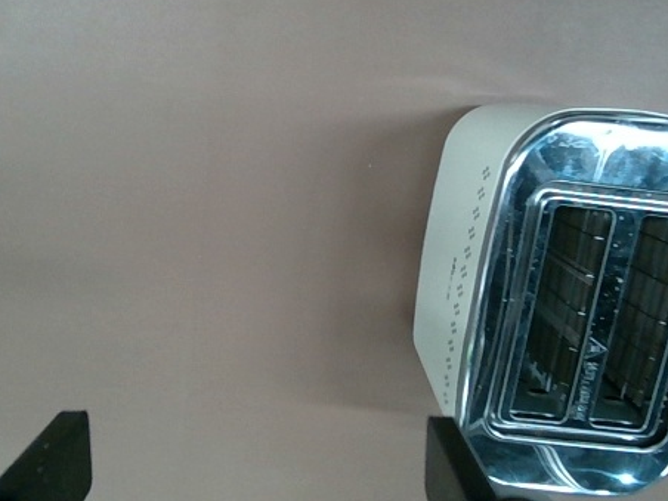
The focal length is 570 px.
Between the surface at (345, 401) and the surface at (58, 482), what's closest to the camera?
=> the surface at (58, 482)
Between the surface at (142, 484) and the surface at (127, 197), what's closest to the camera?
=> the surface at (127, 197)
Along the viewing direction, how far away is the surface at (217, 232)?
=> 20.3 inches
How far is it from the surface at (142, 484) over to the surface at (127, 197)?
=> 11.7 inches
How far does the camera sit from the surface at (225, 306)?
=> 21.1 inches
